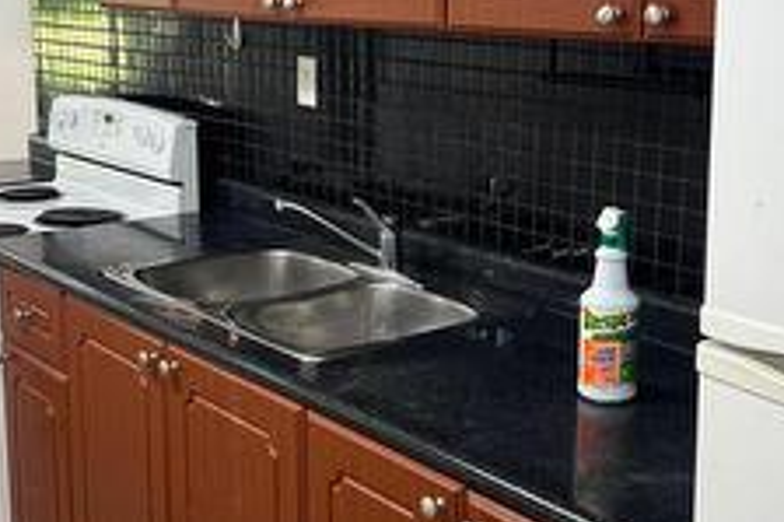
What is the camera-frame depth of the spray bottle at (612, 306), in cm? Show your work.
Edges: (612, 206), (605, 406)
Actual size parallel to the image plane ≈ 28.6 cm
Size in the image = √((612 - 605)² + (406 - 206)²) = 200 px
Focal length ≈ 1240 px
Depth = focal length × actual size / size in the image = 1240 × 28.6 / 200 = 177.3 cm
